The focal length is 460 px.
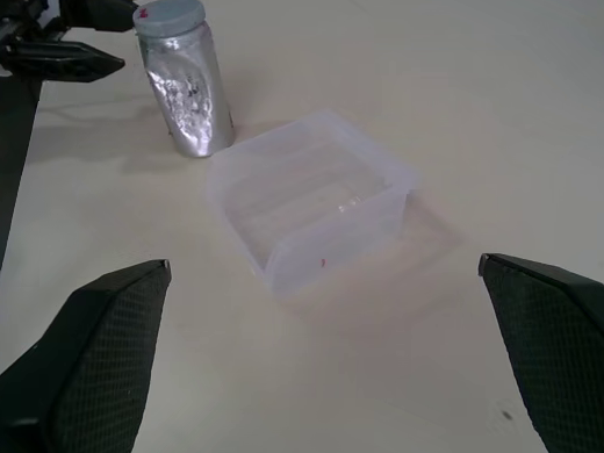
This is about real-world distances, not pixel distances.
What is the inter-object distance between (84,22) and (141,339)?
39.3 cm

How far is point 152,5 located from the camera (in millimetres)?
344

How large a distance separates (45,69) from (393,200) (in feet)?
0.904

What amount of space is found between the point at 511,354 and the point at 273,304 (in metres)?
0.187

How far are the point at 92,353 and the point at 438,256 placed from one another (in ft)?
0.815

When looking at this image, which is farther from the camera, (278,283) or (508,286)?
(278,283)

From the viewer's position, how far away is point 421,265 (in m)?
0.280

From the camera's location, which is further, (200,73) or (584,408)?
(200,73)

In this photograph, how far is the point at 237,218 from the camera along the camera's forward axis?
0.327 metres

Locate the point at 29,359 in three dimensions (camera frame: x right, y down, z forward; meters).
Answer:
(-0.037, 0.018, 0.061)

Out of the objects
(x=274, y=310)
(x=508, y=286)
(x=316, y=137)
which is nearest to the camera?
(x=508, y=286)

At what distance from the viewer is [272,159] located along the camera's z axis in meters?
0.365

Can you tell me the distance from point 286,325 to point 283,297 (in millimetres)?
20

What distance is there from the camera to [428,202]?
32.0 centimetres

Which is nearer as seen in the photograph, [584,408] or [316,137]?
[584,408]

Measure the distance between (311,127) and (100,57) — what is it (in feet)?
0.548

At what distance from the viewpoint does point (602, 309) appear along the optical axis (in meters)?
0.070

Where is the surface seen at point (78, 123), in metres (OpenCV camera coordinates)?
(-0.225, -0.103, 0.453)

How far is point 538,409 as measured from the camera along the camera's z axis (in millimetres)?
82

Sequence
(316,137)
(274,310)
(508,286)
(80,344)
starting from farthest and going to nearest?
(316,137)
(274,310)
(508,286)
(80,344)

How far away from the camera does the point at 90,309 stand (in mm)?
70

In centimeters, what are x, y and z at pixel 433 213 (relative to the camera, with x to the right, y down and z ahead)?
(8.9, -0.9, 31.2)

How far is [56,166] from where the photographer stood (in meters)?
0.403
